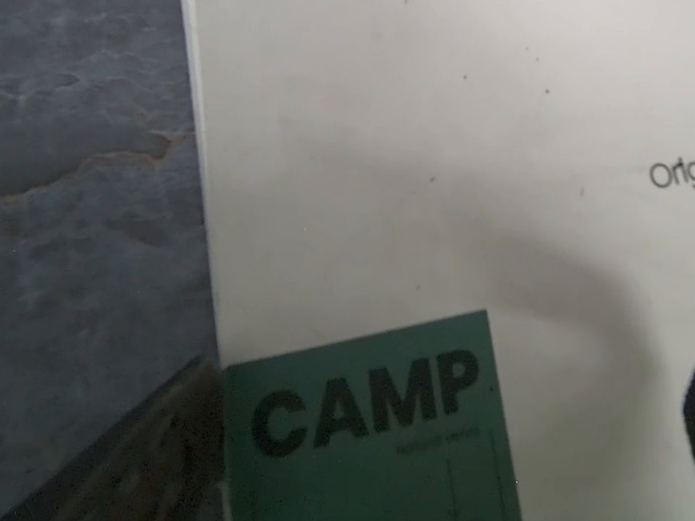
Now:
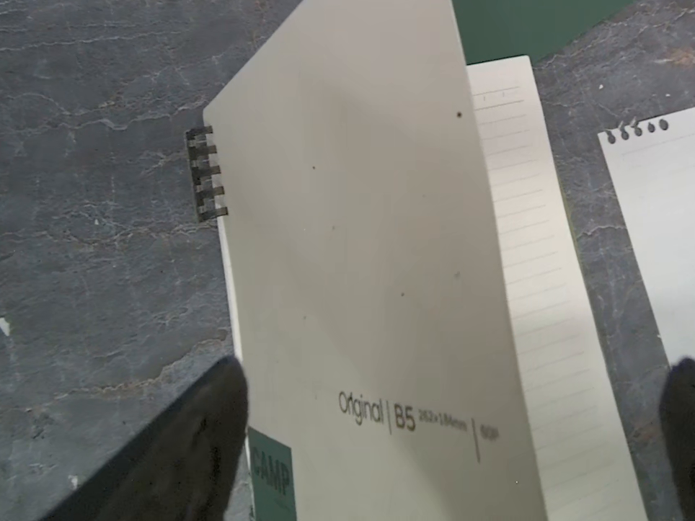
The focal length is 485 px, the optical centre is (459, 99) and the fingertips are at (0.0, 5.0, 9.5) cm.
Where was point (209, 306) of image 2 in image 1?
[131, 83]
